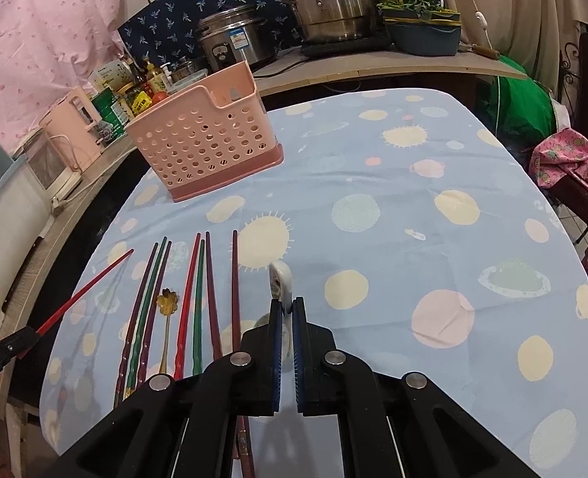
Operator: Depth-wise, how much farther is the spot at (380, 107) than the spot at (156, 344)? Answer in a sentence.
Robot: Behind the spot at (156, 344), at a greater camera distance, sits the spot at (380, 107), by 6.8 in.
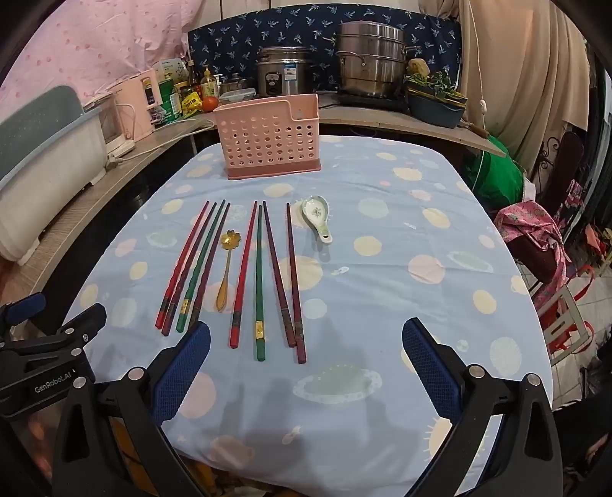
Operator: Depth-wise, how much farther is the spot at (467, 147) than the spot at (416, 227)? Answer in a sentence.
Robot: Behind the spot at (416, 227), at a greater camera distance, sits the spot at (467, 147), by 15.3 in.
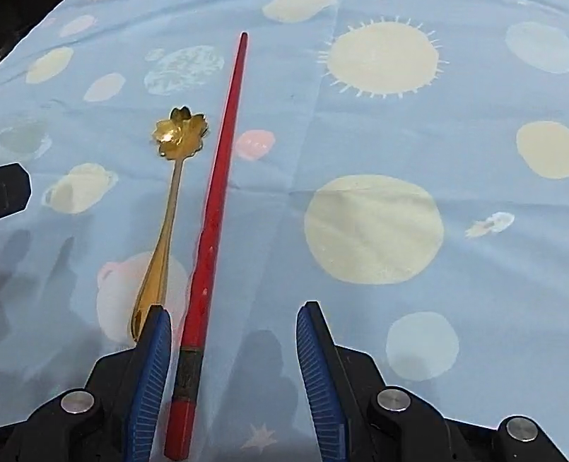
Operator: Depth-wise, how much farther is the spot at (454, 106) than the spot at (401, 265)? Answer in a sentence.
Robot: Behind the spot at (401, 265), at a greater camera distance, sits the spot at (454, 106), by 1.5 in.
